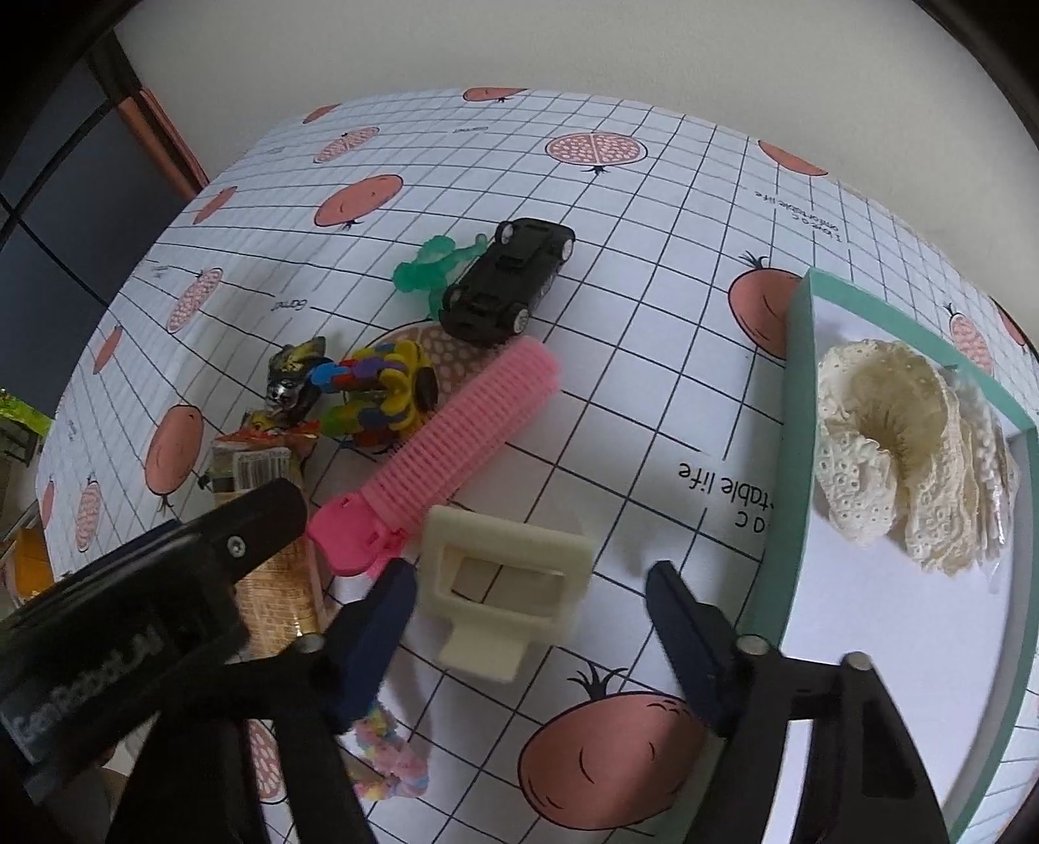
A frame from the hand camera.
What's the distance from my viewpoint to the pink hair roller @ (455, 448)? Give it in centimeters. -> Somewhere near 14.1 cm.
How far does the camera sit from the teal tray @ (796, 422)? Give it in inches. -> Roughly 5.1 in from the viewpoint.
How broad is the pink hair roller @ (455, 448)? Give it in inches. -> roughly 1.0 in
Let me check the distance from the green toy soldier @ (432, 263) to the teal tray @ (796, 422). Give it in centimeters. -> Estimated: 18.4 cm.
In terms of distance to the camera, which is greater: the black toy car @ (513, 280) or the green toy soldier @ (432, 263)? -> The green toy soldier, by depth.
